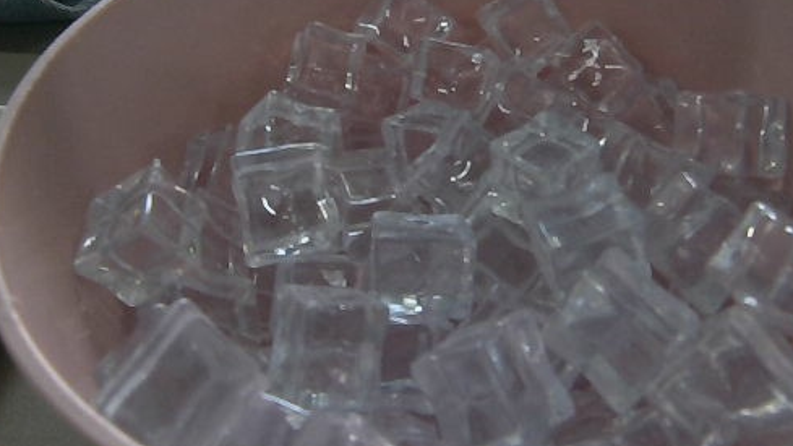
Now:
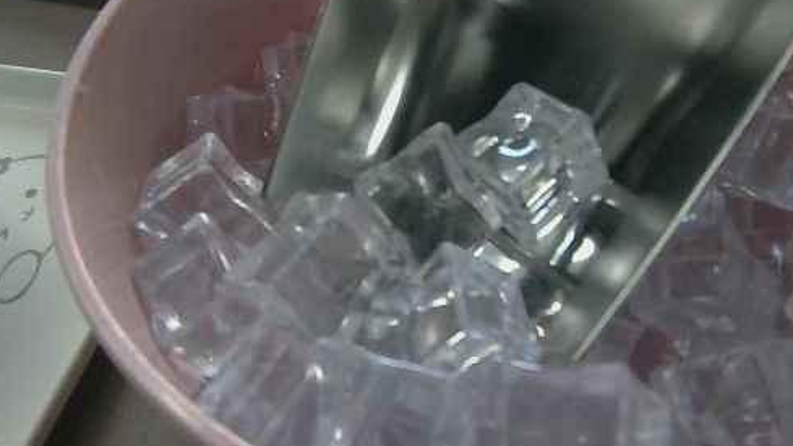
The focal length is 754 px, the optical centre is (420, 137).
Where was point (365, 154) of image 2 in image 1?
moved
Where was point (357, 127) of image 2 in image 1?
moved
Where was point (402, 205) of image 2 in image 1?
moved
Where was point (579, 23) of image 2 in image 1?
moved
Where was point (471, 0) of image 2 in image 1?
moved
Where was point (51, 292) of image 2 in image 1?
out of view
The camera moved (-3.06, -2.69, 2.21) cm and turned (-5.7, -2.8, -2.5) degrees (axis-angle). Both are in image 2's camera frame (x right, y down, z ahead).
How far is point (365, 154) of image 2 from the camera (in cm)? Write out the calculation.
In image 1: it moved, so can't triangulate
Depth by eye ≈ 19.6 cm
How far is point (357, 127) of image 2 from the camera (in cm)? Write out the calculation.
In image 1: it moved, so can't triangulate
Depth by eye ≈ 19.6 cm
